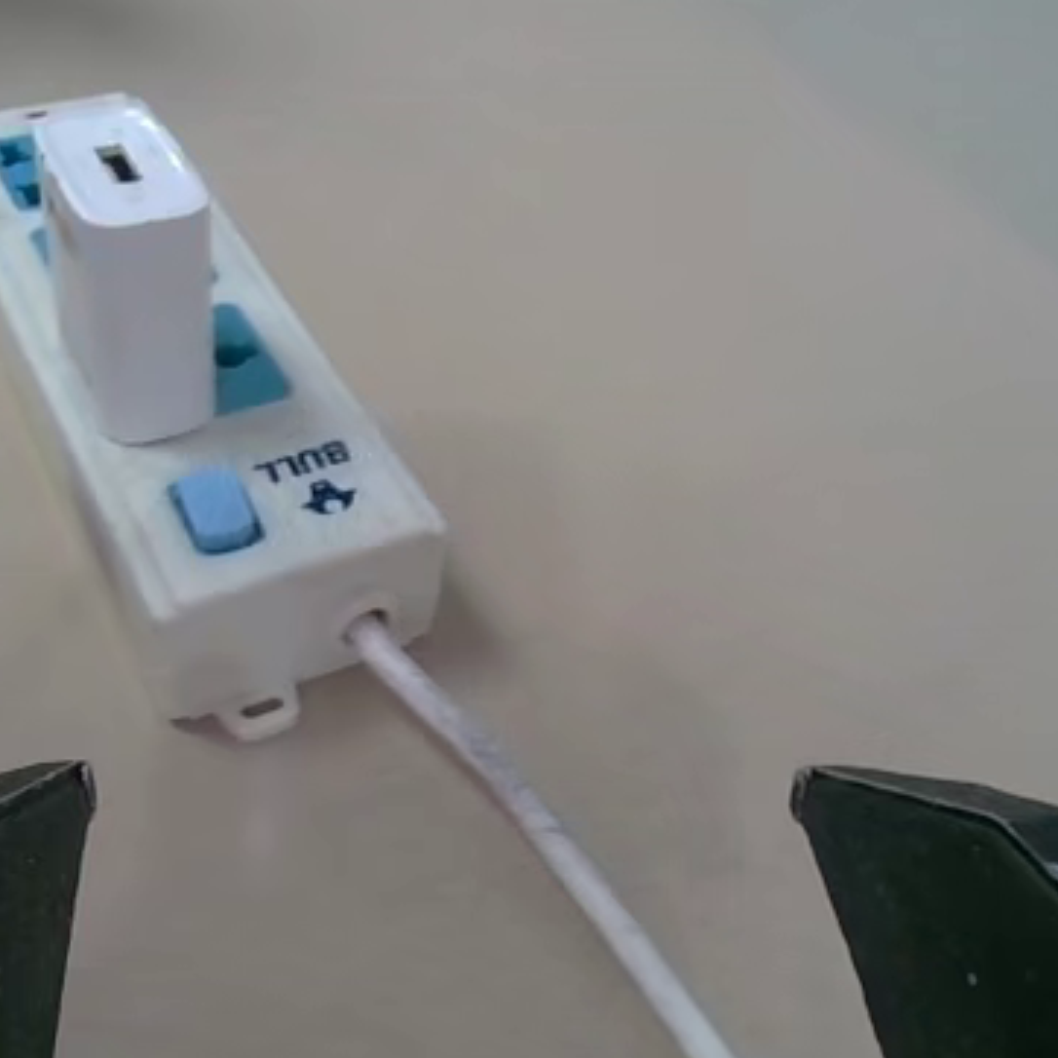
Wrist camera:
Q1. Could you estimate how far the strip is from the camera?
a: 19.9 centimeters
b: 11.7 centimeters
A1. a

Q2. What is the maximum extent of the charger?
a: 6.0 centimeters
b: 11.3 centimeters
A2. a

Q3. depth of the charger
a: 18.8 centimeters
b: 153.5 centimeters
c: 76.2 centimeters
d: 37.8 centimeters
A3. a

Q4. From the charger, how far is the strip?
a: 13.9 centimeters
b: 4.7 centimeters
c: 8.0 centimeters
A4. b

